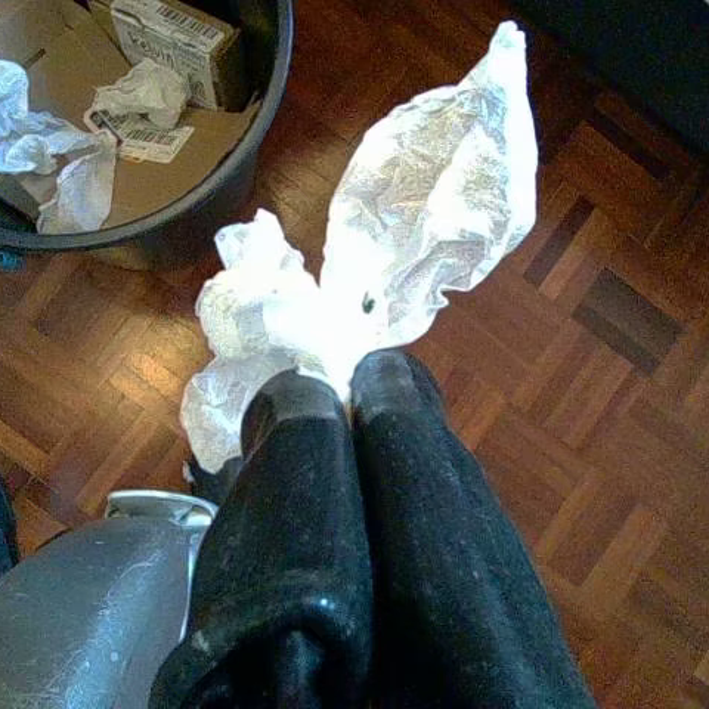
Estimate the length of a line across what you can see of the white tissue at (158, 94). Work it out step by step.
True size ≈ 5.8 cm
Opposite edges: (116, 83), (186, 102)
Size in the image = √((186 − 116)² + (102 − 83)²) = 73 px
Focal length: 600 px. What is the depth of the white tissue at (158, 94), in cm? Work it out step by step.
Depth = focal length × true size / size in the image = 600 × 5.8 / 73 = 47.7 cm
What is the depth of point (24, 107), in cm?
45.5
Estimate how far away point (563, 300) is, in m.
0.700
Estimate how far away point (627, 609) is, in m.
0.712
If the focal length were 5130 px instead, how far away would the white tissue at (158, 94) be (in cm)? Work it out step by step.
Depth = focal length × true size / size in the image = 5130 × 5.8 / 73 = 407.6 cm
